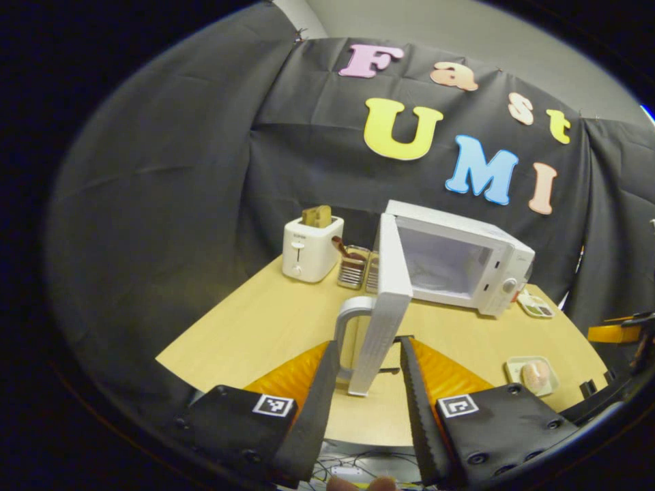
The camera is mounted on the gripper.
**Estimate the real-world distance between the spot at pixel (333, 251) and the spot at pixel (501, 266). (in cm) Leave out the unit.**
51

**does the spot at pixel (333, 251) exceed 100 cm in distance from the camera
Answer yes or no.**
no

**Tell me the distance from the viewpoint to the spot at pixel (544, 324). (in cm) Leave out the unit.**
44

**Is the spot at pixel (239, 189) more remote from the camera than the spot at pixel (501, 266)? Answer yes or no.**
yes

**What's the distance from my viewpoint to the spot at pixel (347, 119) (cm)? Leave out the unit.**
81

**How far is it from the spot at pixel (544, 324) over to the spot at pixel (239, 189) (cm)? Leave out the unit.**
140

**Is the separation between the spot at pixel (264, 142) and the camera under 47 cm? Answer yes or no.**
no

